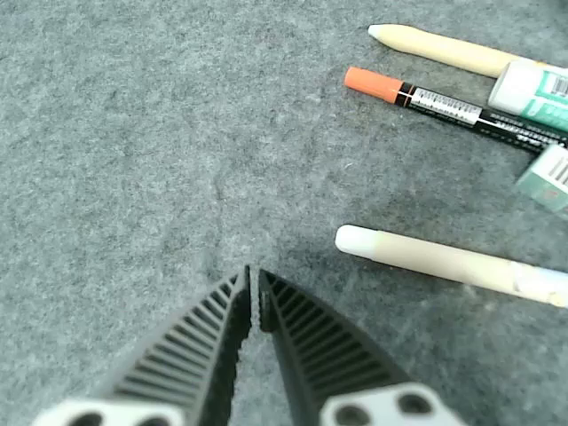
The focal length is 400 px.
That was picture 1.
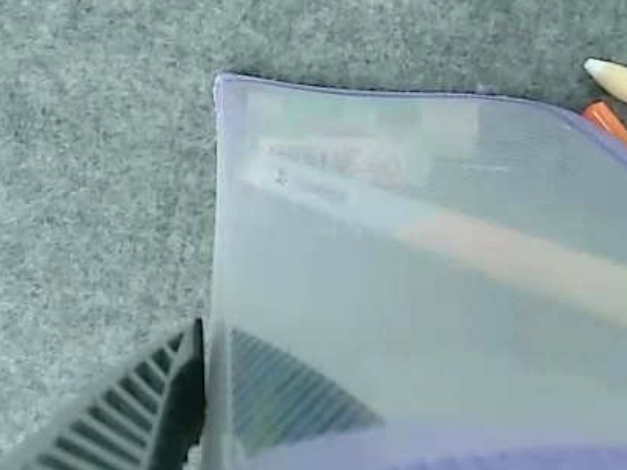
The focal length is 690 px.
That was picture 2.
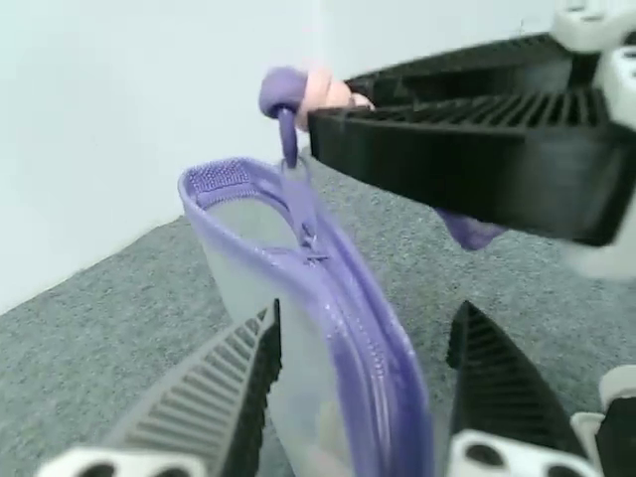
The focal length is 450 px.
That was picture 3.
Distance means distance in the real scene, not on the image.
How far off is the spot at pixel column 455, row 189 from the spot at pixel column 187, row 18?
Approximately 0.553 m.

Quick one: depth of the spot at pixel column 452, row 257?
Approximately 0.467 m.

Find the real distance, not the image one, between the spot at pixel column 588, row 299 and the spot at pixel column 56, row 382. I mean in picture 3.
Approximately 0.458 m.

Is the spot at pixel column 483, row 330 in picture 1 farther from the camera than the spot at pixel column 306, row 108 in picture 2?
No.

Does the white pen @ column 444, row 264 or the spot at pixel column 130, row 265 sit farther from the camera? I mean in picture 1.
The spot at pixel column 130, row 265.

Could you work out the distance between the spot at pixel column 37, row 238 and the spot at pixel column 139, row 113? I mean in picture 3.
Approximately 0.175 m.

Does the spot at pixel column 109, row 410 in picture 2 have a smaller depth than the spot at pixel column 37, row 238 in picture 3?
Yes.

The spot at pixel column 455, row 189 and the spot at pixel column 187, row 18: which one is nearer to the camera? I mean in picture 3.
The spot at pixel column 455, row 189.

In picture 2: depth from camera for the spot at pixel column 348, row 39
Approximately 0.268 m.

